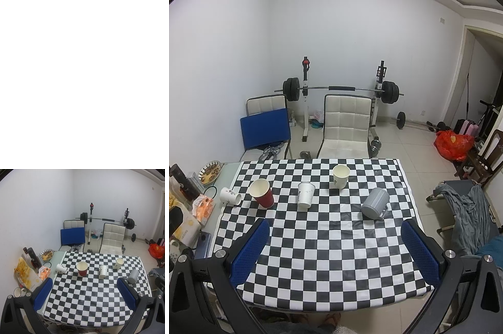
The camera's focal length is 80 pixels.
What is the distance between the camera and the grey mug @ <133, 276>? A rough figure will do.
Answer:
approx. 20 inches
Report the depth value at the checkered table @ <90, 302>. A rough figure will do.
Answer:
approx. 18 inches
How much distance separates the camera from the dark bottle @ <33, 257>? A rough figure will do.
Answer:
approx. 22 inches
closer one? the dish @ <47, 254> / the red cup @ <82, 268>
Answer:
the red cup
Distance from camera: which is greater, the point at <64, 249> or the white paper cup @ <61, 268>?
Answer:
the point at <64, 249>
Need depth of the barbell rack @ <104, 220> from the camera. A rough figure will do.
Answer:
approx. 76 inches
From where this photo was taken, how far away is the cream cup @ <119, 263>? A rough figure will do.
Answer:
approx. 24 inches
